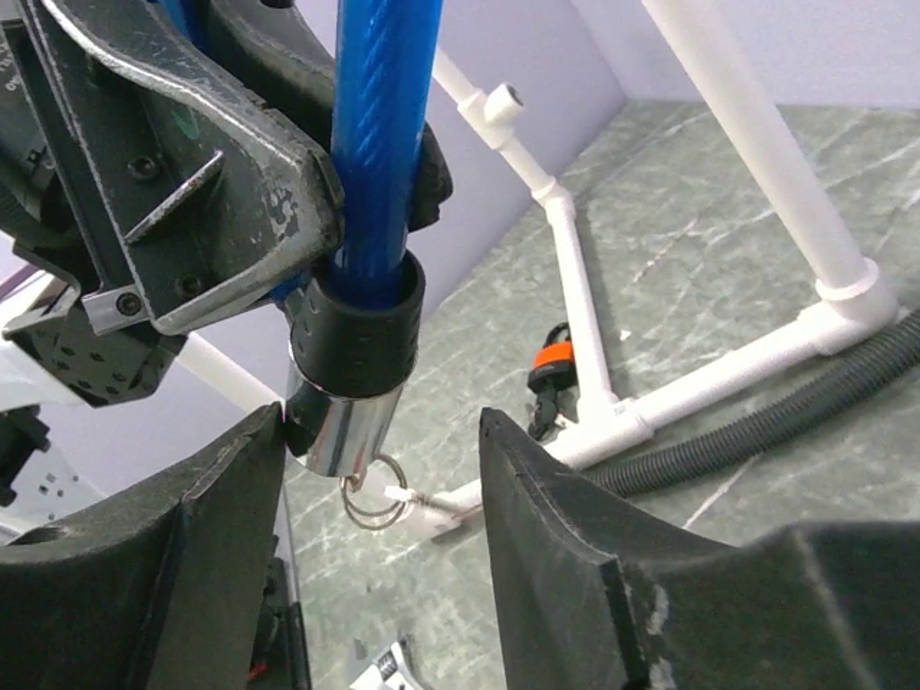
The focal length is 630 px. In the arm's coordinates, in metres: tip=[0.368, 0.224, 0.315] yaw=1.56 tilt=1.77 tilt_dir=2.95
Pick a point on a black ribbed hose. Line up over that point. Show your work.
Black ribbed hose: at (887, 355)
Spot straight below the gripper: (380, 420)
Offset right in the picture ~ 0.136 m
Offset up in the picture ~ 0.182 m
Picture right, in the arm's axes = (cos(yaw), sin(yaw)) = (cos(1.56), sin(1.56)) = (0.011, 1.000)
Picture up, in the arm's axes = (-sin(yaw), cos(yaw)) = (-1.000, 0.011)
Move = offset right * picture right + offset up * picture up = 0.136 * (0.011, 1.000) + 0.182 * (-1.000, 0.011) = (-0.181, 0.138) m
Goal = tip + move = (0.368, 0.224) + (-0.181, 0.138) = (0.187, 0.362) m
Length of the move = sqrt((-0.181)**2 + 0.138**2) = 0.228 m
Lined up before moving (within 0.02 m)? 0.228 >= 0.02, so no
